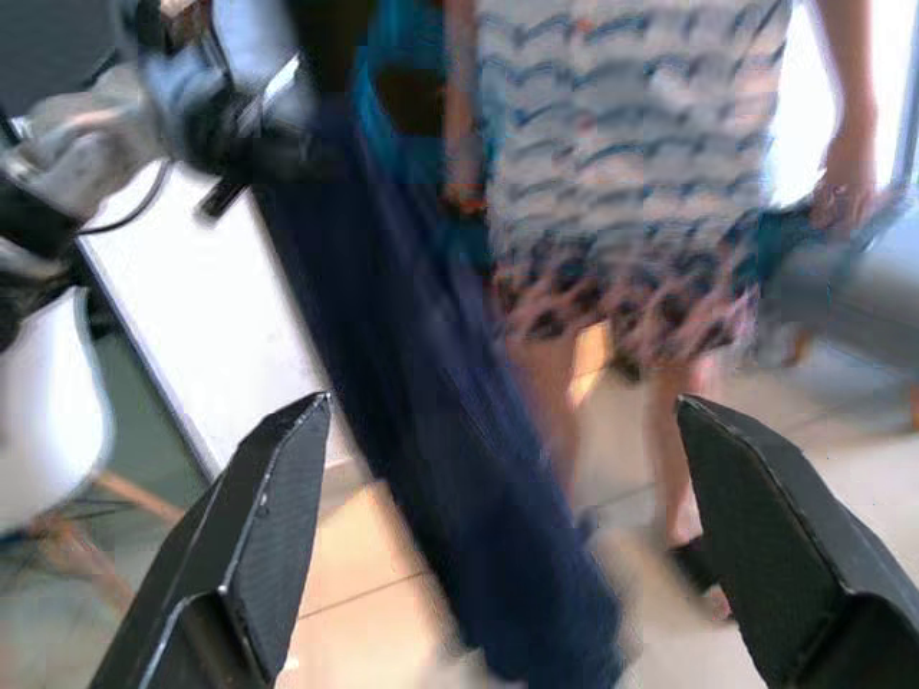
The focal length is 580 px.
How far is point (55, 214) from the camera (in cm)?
35.6
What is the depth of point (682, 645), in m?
0.936
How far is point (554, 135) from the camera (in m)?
0.709
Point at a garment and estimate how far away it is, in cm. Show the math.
Location: (629, 108)
Edge pixels: (490, 183), (763, 183)
Size in pixels = 763 - 490 = 273 px
Physical size ~ 34.1 cm
Distance from the camera = focal length * physical size / size in pixels = 580 * 34.1 / 273 = 72.4 cm
